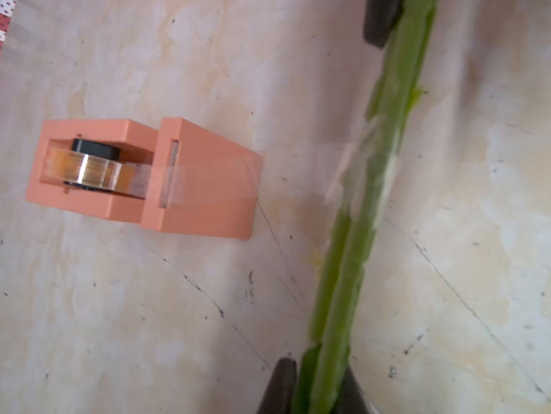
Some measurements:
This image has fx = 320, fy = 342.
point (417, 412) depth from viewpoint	4.8 inches.
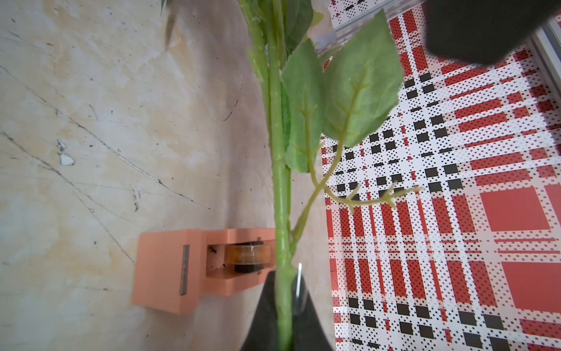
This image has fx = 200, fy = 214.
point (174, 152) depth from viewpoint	7.5 inches.
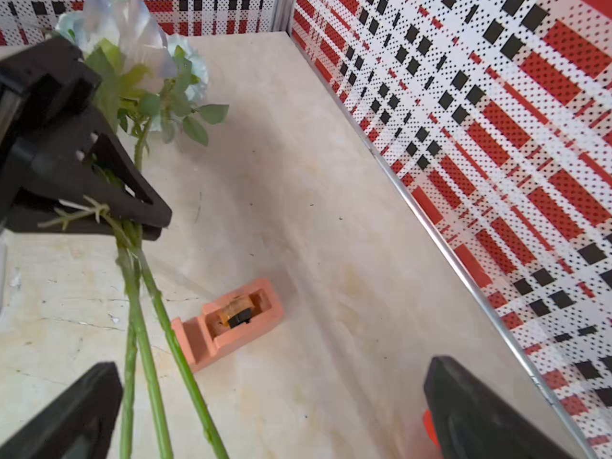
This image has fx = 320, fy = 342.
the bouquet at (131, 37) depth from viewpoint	8.4 inches.
